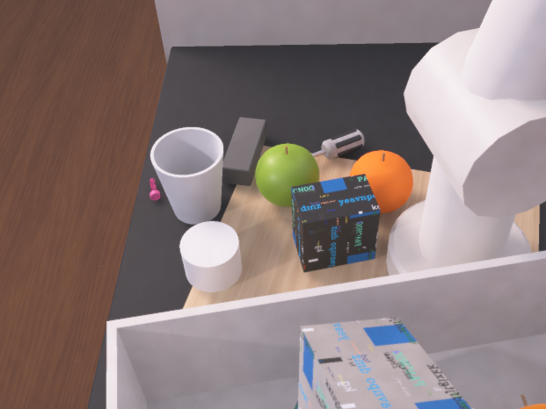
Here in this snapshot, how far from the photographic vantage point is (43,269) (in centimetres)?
185.7

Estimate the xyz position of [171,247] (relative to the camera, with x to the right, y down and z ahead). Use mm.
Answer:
(-104, 44, 682)

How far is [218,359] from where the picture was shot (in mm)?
531

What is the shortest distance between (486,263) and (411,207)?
0.162 m

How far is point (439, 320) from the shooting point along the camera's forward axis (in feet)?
1.781

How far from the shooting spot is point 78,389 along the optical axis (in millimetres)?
1607

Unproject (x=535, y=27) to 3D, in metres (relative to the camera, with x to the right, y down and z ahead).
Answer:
(0.164, -0.111, 0.420)

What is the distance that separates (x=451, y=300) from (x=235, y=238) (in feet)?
0.690

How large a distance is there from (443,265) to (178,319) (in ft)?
0.813

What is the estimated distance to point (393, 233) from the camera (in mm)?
634

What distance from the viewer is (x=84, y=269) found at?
1.849 m

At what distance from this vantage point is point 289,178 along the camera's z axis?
0.664m

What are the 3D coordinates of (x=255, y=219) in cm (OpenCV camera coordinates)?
(-1.8, 1.6, 69.8)

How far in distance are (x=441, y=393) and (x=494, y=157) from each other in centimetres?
17.2

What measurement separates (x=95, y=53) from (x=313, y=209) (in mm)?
2137

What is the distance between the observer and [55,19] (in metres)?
2.712

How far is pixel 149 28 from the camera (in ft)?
8.662
